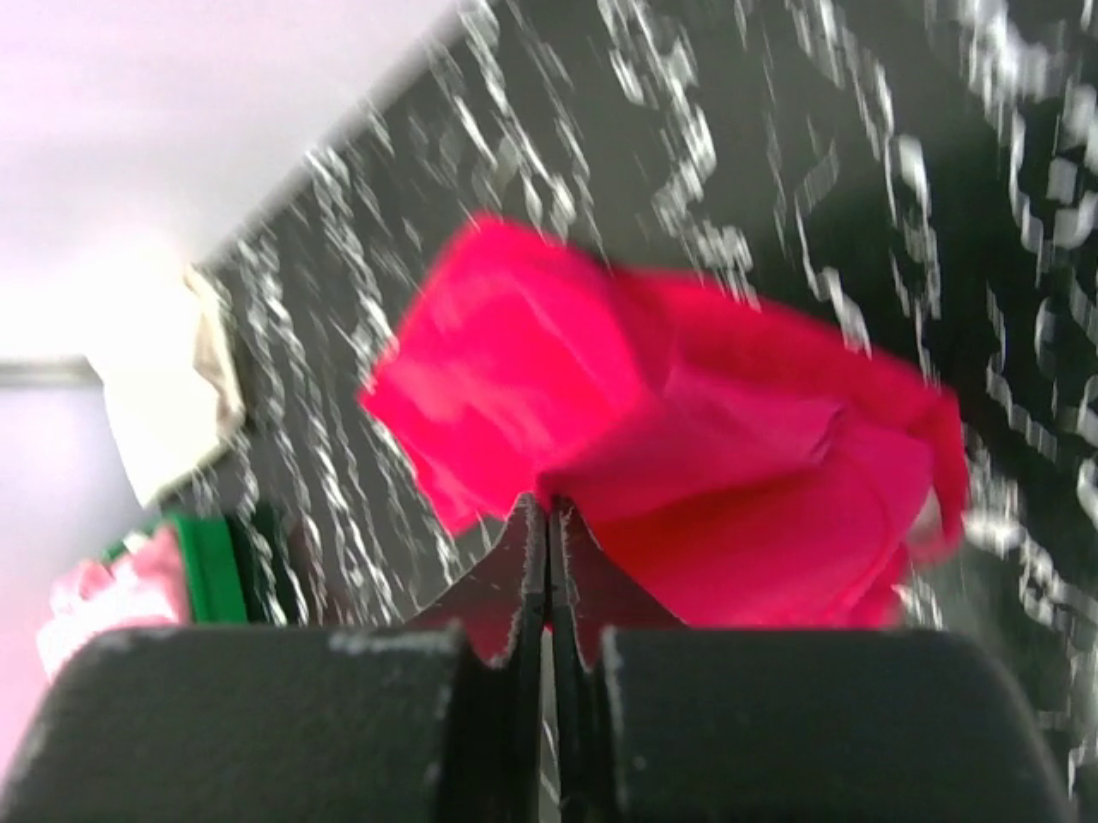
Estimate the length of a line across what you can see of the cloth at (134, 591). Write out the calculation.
Real size ≈ 17.3 cm
Opposite edges: (43, 628), (184, 571)
Apparent size = √((184 - 43)² + (628 - 571)²) = 152 px
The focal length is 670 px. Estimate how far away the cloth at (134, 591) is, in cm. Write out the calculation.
Distance from the camera = focal length · real size / apparent size = 670 · 17.3 / 152 = 76.3 cm
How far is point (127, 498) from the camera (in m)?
0.933
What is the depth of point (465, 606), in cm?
8.5
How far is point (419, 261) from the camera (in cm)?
57.1
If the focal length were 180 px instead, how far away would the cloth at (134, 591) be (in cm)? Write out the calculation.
Distance from the camera = focal length · real size / apparent size = 180 · 17.3 / 152 = 20.5 cm
